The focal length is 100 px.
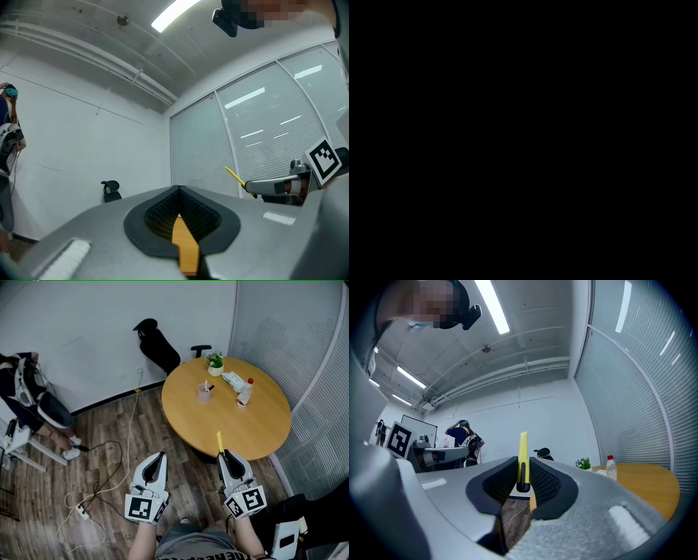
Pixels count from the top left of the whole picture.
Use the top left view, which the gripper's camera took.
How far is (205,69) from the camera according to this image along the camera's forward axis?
5.335 feet

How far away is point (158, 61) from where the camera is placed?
1.854 metres

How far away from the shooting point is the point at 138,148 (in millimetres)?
1596

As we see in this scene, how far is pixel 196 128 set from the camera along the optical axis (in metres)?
1.465

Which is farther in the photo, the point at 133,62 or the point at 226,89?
the point at 133,62

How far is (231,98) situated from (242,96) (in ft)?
0.461

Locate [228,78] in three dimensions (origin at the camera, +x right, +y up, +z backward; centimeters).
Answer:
(84.6, 98.3, -124.6)

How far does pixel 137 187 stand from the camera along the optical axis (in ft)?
4.469

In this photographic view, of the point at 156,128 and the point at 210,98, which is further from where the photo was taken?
the point at 156,128

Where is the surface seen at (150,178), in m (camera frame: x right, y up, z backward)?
(-0.422, -0.674, -1.573)

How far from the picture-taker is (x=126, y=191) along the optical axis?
121.9 centimetres

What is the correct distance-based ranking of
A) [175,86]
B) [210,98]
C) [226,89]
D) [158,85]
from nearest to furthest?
1. [226,89]
2. [210,98]
3. [158,85]
4. [175,86]

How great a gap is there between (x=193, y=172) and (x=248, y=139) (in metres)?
0.829

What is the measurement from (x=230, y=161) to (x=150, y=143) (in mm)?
1385

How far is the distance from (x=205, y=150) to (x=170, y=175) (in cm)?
73.1

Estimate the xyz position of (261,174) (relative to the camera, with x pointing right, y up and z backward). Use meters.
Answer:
(0.867, -0.340, -0.721)

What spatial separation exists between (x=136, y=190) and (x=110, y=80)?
6.684ft

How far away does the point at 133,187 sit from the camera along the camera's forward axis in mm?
1323

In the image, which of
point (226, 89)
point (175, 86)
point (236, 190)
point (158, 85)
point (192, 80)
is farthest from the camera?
point (175, 86)

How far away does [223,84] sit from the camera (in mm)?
1260

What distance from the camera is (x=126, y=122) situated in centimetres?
155.5

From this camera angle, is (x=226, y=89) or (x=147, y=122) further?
(x=147, y=122)

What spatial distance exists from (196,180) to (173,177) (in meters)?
0.442
